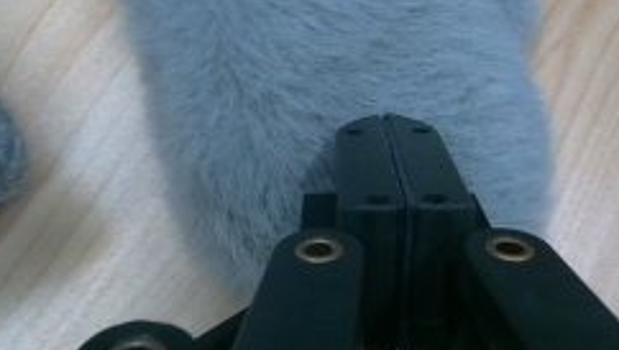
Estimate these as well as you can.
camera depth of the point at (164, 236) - 119 millimetres.
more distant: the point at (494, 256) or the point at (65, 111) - The point at (65, 111).
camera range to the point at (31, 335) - 111 millimetres.
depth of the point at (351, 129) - 106 millimetres.
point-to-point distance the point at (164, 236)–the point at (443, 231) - 64 millimetres.
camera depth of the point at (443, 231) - 79 millimetres.
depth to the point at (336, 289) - 67 millimetres.
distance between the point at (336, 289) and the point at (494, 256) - 21 millimetres.
